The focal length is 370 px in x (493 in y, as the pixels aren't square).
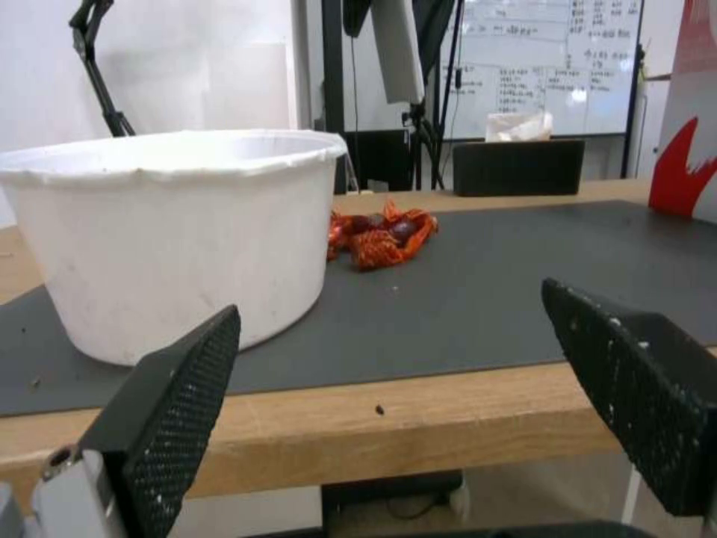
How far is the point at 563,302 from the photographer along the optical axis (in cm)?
10.5

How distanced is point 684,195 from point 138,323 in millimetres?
630

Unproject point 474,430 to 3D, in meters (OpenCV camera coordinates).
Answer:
(0.054, 0.054, 0.167)

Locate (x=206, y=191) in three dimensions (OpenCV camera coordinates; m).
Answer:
(-0.074, -0.030, 0.178)

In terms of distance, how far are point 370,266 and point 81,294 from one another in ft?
0.720

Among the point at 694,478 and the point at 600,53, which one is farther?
the point at 600,53

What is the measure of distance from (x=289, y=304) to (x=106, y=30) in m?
0.725

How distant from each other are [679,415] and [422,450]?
0.113 metres

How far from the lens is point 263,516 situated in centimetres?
98.3

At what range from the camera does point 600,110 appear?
262.0 cm

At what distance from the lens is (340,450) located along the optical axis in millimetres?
164

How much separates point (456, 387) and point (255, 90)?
63.5 cm

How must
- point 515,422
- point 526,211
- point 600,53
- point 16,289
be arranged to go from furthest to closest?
point 600,53
point 526,211
point 16,289
point 515,422

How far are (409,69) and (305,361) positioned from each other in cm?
119.8

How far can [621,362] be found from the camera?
0.266 feet

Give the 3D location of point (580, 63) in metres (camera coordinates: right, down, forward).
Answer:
(1.564, -1.107, 2.533)

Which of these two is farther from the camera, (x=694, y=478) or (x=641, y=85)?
(x=641, y=85)

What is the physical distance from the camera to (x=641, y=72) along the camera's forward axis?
8.445 feet

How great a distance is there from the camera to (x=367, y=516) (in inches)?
42.90

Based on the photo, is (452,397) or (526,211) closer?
(452,397)

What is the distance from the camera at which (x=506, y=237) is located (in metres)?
0.430

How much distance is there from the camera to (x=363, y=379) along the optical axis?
0.194 m

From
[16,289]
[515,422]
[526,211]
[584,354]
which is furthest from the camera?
[526,211]
